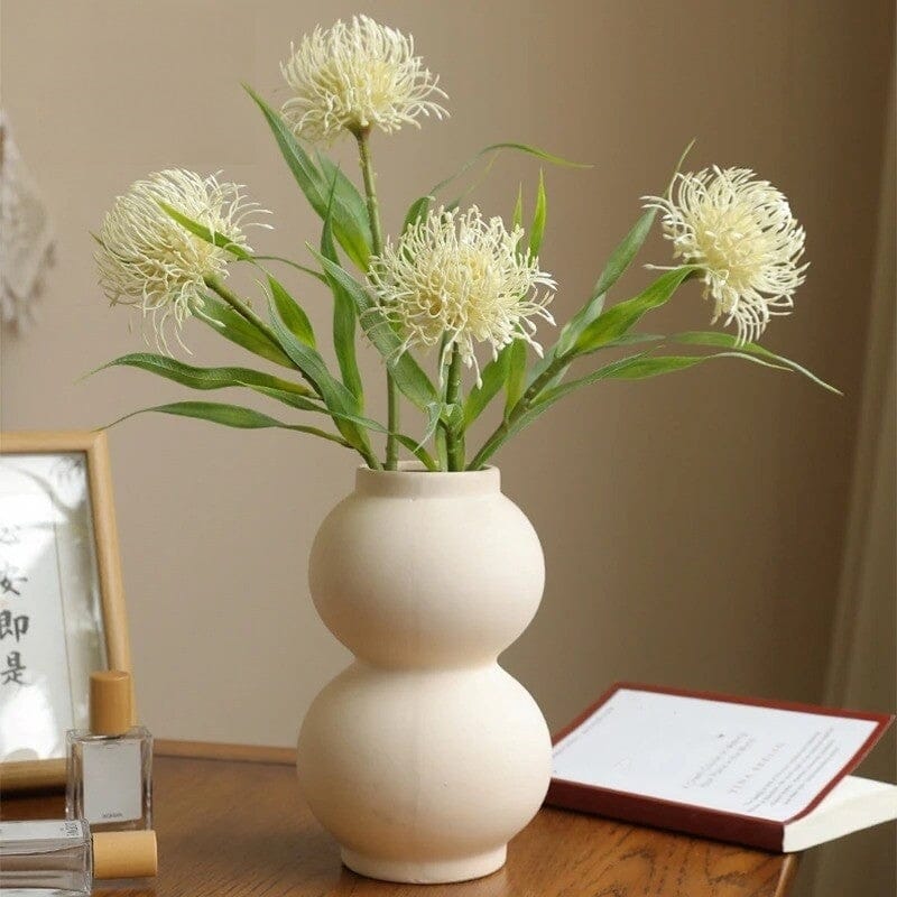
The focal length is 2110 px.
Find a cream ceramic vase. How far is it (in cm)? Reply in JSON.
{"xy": [425, 676], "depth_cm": 107.8}
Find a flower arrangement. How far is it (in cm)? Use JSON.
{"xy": [427, 274], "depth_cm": 101.7}
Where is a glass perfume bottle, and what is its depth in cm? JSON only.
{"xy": [110, 760], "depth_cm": 114.7}
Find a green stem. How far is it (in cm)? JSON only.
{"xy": [379, 249], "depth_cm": 109.9}
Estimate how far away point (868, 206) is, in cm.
166.0
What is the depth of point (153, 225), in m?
1.05
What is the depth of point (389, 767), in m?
1.06
